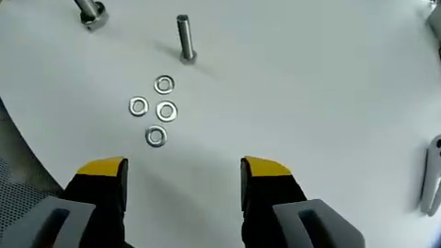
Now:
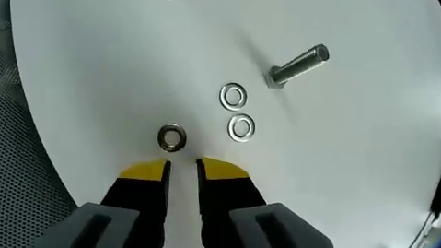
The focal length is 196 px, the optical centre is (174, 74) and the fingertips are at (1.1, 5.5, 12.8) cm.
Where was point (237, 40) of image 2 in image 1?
[153, 45]
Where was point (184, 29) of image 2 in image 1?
[117, 57]
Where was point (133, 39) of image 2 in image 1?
[88, 77]
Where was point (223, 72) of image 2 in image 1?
[151, 72]
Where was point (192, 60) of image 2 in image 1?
[129, 74]
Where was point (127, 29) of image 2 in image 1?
[83, 73]
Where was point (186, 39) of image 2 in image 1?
[120, 62]
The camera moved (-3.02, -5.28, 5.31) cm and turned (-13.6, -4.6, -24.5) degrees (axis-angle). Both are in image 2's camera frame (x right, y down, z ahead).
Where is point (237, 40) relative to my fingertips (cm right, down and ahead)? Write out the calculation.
Match in image 1: (153, 45)
Lens distortion: too large to triangulate
Depth by eye ~ 14.1 cm
Right of the camera ~ 4.8 cm
Down from the camera ~ -2.6 cm
From the fingertips = (right, down, depth) - fingertips = (4.8, -2.6, 14.1) - (1.1, 5.5, 12.8) = (3.7, -8.1, 1.3) cm
Would closing now pinch that exact spot? no
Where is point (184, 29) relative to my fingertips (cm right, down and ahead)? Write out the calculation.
Match in image 1: (117, 57)
Lens distortion: small
Without the rotation = (117, 57) rotated by (13.6, 4.6, 24.5) degrees = (153, -10)
Shift in y = -10 - 29 = -39 px
Pixels from centre = -10 - 74 = -84 px
Depth = (focal length * move down - pixels from centre * move ahead) / shift = (196 * (-5.28) - (-84) * 5.31) / (-39) = (-1034.88 - (-446.04)) / (-39) = -588.84 / (-39) = 15.1 cm
Right of the camera = (x - centre x) * depth / focal length = (184 - 174) * 15.1 / 196 = 0.8 cm
Down from the camera = (y - centre y) * depth / focal length = (29 - 74) * 15.1 / 196 = -3.5 cm
From the fingertips = (right, down, depth) - fingertips = (0.8, -3.5, 15.1) - (1.1, 5.5, 12.8) = (-0.3, -9.0, 2.3) cm
Would closing now pinch that exact spot? no
